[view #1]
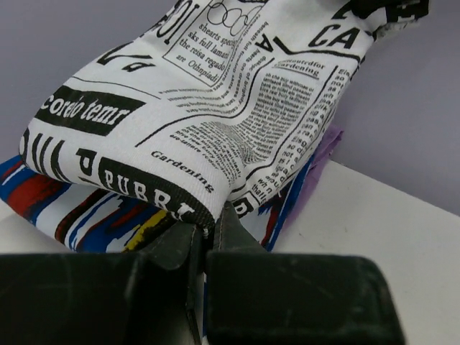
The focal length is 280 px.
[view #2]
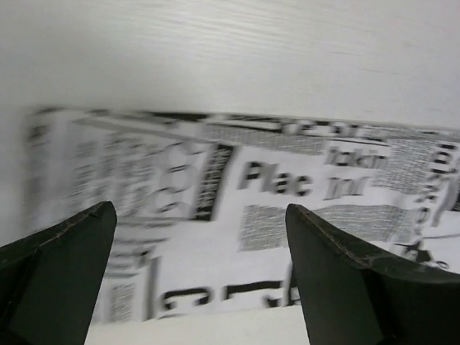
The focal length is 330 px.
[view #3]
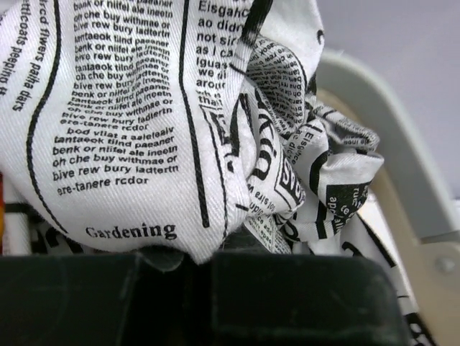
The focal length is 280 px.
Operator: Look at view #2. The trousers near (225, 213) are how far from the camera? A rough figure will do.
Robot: 229 millimetres
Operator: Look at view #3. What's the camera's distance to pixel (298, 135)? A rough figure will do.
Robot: 145 millimetres
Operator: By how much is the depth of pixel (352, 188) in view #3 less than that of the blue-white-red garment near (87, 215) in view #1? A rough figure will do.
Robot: 92 millimetres
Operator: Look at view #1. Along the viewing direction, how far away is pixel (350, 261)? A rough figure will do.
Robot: 34 millimetres
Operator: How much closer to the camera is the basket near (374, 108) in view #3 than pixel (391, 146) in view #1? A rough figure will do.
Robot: 256 millimetres
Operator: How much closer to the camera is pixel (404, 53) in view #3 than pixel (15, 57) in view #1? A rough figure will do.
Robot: 95 millimetres
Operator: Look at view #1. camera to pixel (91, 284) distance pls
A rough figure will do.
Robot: 33 millimetres
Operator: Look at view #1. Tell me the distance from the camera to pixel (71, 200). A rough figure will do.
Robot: 254 millimetres
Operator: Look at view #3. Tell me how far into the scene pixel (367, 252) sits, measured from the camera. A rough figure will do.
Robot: 171 millimetres
